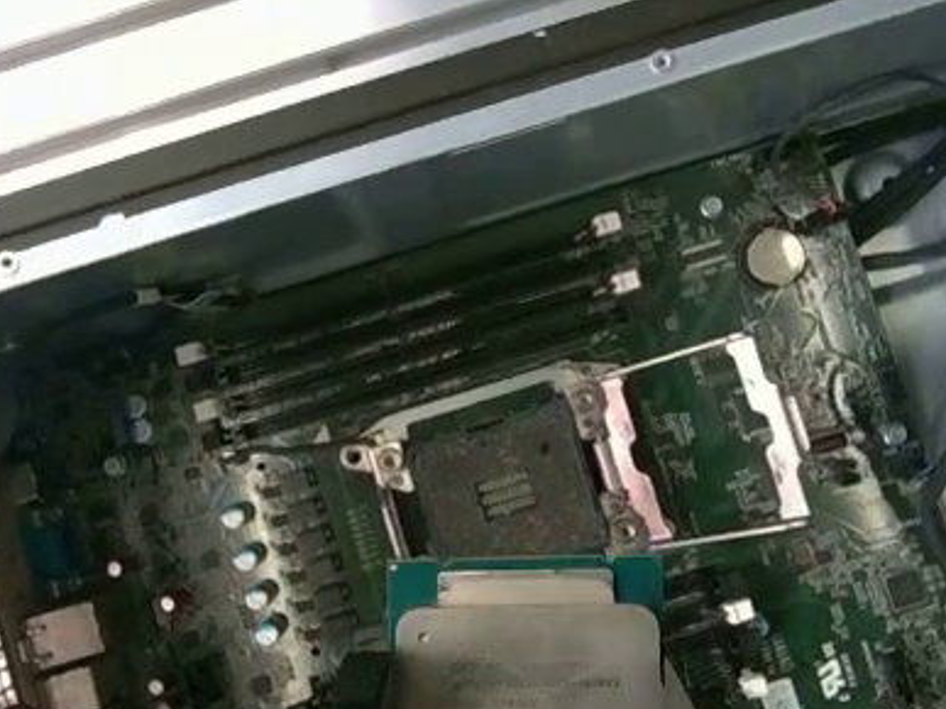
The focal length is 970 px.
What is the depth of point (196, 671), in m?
0.33
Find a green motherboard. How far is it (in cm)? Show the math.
Position in the image: (240, 463)
Opposite edges: (107, 643), (919, 453)
Apparent size = sqrt((919 - 107)^2 + (643 - 453)^2) = 834 px
Physical size ≈ 28.3 cm
Depth = focal length * physical size / apparent size = 970 * 28.3 / 834 = 32.9 cm
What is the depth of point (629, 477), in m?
0.33
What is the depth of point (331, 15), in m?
0.37
